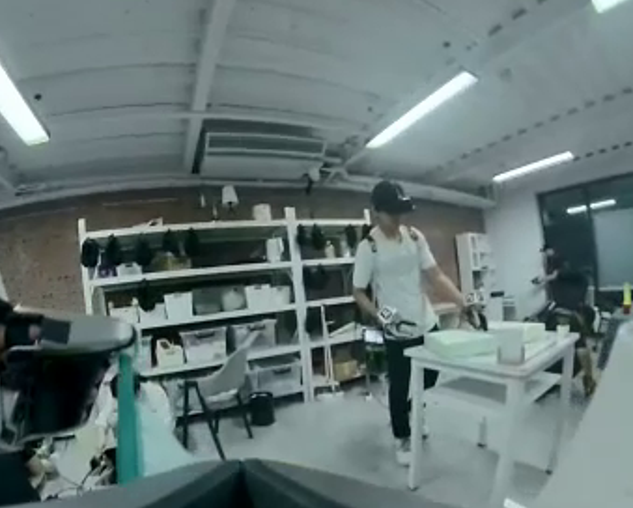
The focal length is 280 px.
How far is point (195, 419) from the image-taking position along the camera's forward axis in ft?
7.372

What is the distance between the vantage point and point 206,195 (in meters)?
3.090

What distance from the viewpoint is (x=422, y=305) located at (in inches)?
67.11

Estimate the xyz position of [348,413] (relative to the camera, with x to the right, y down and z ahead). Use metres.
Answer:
(0.358, 1.457, 2.411)

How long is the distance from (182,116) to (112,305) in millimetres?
1957

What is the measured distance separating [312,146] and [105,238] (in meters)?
2.383

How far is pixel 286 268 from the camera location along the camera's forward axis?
3.070m

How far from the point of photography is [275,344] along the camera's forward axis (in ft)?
9.151

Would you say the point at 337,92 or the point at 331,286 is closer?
the point at 337,92

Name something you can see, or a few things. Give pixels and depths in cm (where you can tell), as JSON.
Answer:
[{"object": "white table", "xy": [512, 361]}, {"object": "teal pouch", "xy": [127, 426]}, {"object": "standing person", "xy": [394, 294], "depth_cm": 167.8}]

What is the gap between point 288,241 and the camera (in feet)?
10.202

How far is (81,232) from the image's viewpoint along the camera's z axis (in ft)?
6.495

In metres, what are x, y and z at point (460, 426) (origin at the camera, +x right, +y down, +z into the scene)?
(1.234, 1.294, 1.987)

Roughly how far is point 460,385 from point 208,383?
1.490 meters

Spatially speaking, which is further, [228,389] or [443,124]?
[443,124]

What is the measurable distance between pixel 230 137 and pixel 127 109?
1.010m

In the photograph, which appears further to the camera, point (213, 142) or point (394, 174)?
point (394, 174)

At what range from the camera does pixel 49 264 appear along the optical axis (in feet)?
7.443
